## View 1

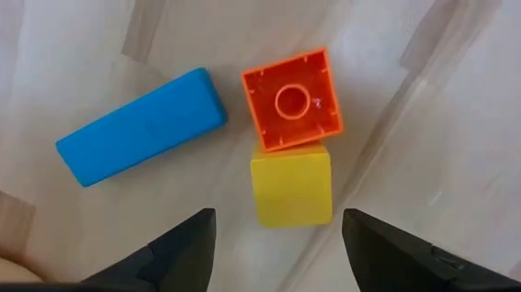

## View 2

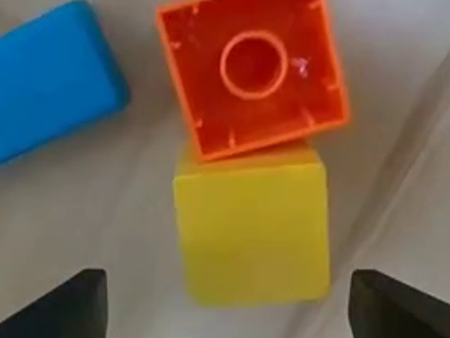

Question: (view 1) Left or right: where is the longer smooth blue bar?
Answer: left

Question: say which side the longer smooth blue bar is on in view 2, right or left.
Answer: left

